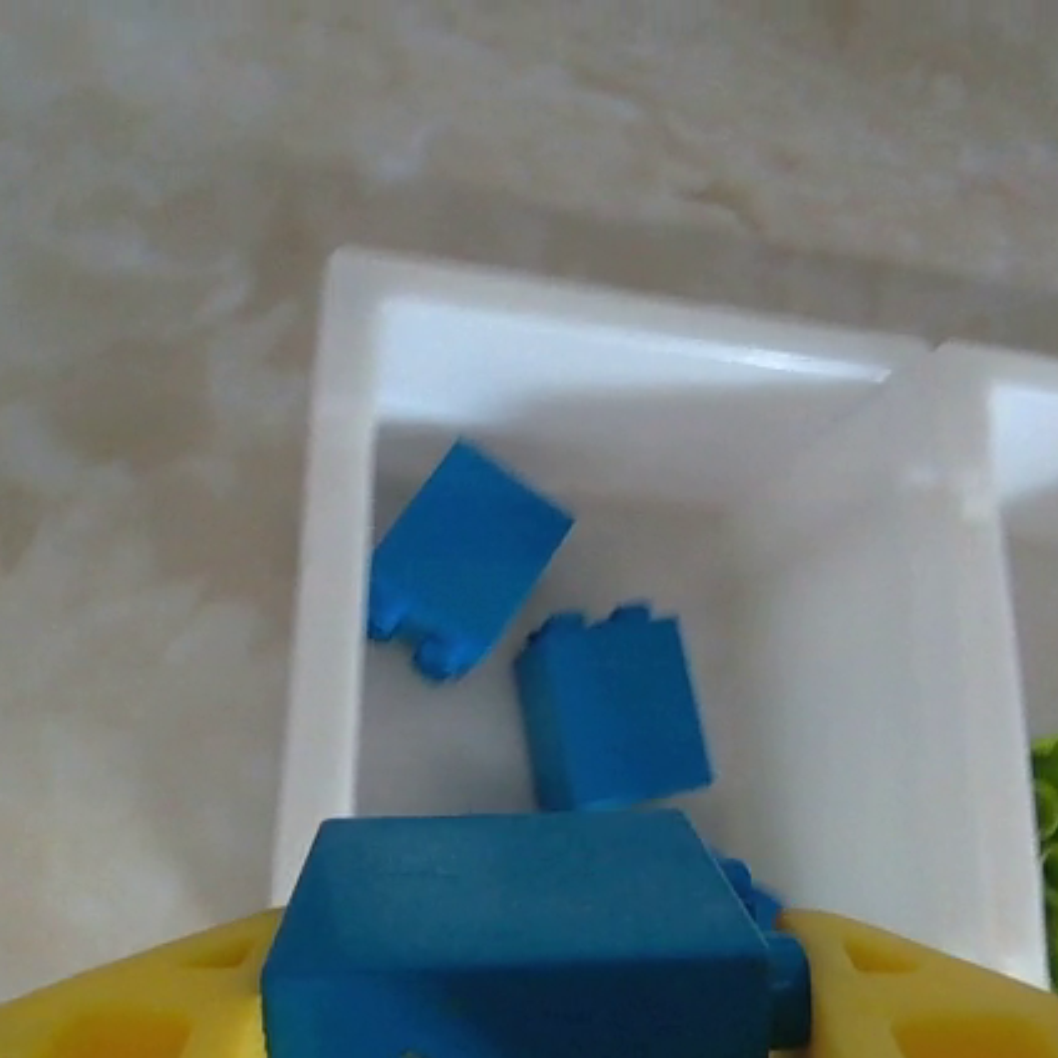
measured distance the blue brick near (520, 1004) to the white bin near (926, 560) (inches): 5
the blue lego near (460, 560) camera range (inches): 8
